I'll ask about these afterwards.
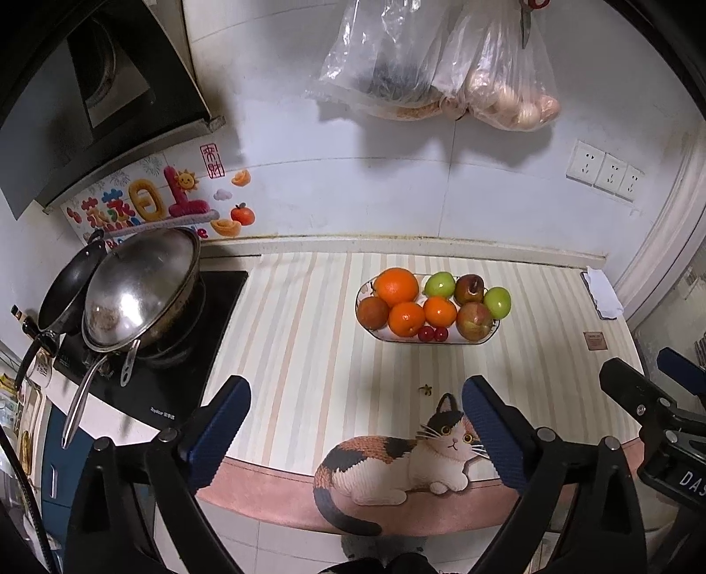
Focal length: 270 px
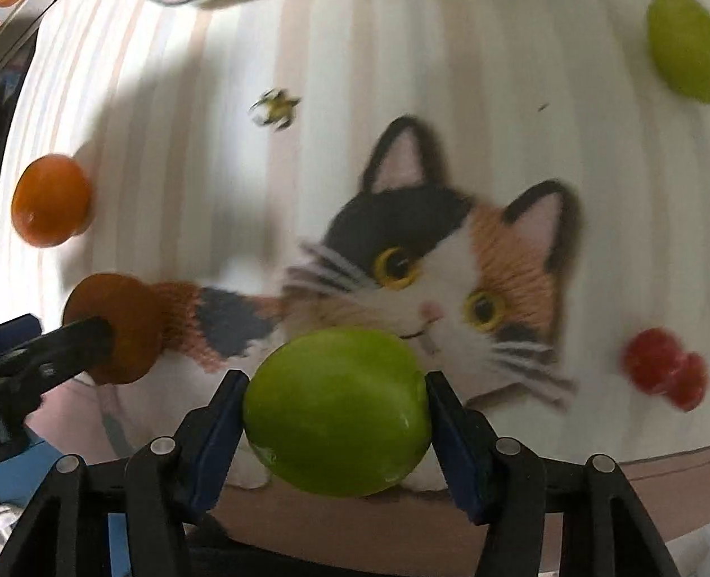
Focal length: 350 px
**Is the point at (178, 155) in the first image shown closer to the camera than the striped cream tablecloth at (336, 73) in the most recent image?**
No.

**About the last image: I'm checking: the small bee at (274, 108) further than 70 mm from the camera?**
Yes.

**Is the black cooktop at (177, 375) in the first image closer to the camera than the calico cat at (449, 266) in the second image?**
No.

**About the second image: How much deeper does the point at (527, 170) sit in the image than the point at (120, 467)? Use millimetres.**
63 mm.

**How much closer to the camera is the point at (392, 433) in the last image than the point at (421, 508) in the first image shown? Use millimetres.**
209 mm.

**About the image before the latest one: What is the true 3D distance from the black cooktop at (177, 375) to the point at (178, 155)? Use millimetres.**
461 mm.

